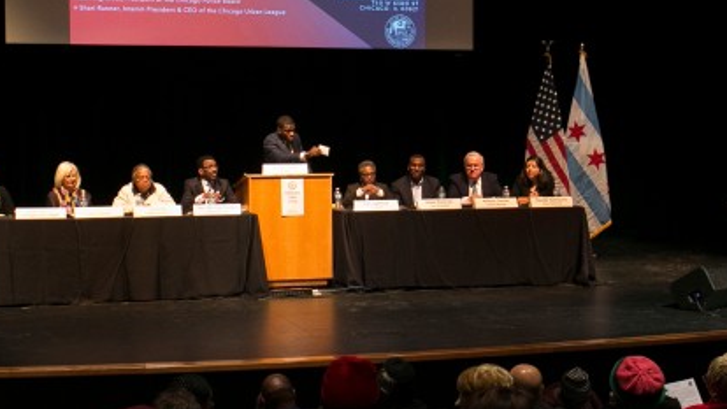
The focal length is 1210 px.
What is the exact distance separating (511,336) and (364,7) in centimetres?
477

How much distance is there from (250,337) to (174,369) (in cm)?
96

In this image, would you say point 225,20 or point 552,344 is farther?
point 225,20

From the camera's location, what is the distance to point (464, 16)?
11.3 meters

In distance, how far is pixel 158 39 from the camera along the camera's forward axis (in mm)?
10457

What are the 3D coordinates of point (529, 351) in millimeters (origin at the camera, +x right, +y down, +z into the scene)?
(906, 804, 6631)

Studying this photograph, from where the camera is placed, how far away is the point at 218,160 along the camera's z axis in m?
13.0

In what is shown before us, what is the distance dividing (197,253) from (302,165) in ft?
3.39

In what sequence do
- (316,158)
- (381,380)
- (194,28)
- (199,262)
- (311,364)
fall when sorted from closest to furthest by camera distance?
(381,380) → (311,364) → (199,262) → (194,28) → (316,158)

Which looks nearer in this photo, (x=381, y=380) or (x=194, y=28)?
(x=381, y=380)

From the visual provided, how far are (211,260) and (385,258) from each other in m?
1.32

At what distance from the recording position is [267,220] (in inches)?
355

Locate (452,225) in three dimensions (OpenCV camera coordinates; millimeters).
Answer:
(682, 162, 9332)

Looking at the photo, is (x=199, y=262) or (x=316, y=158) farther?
(x=316, y=158)

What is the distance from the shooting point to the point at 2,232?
27.7ft

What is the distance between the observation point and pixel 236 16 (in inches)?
421

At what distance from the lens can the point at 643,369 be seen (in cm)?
372

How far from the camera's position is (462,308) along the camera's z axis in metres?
8.28

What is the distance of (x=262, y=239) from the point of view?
9027 millimetres

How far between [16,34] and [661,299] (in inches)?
226

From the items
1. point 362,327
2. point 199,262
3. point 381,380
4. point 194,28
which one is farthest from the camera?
point 194,28

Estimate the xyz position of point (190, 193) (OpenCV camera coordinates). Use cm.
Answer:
(-132, -8, 931)

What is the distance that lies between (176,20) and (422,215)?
293 cm
